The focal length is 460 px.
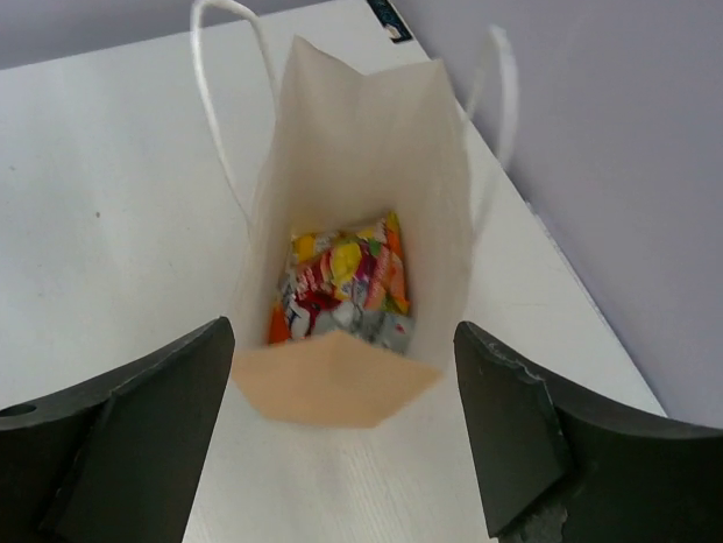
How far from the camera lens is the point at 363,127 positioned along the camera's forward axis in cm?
33.7

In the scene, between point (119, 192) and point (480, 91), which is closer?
point (119, 192)

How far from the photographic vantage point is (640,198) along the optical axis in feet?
1.496

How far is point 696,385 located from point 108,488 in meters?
0.555

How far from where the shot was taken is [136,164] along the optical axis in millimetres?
552

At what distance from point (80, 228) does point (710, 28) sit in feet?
2.039

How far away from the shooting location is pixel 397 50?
68.3 centimetres

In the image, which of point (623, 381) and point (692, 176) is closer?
point (692, 176)

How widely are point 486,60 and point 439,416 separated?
0.447 metres

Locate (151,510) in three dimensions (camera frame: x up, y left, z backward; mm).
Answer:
(-49, 43, -92)

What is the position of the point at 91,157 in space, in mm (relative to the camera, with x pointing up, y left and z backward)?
(137, 326, -549)

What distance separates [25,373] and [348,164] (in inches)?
14.83

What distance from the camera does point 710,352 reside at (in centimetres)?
43.8

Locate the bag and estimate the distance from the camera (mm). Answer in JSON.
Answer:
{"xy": [339, 385], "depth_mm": 283}

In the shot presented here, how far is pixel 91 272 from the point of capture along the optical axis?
0.491 metres

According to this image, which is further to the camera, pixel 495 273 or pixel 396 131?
pixel 495 273

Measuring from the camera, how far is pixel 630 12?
40.2 centimetres

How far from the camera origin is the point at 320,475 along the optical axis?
0.434 m
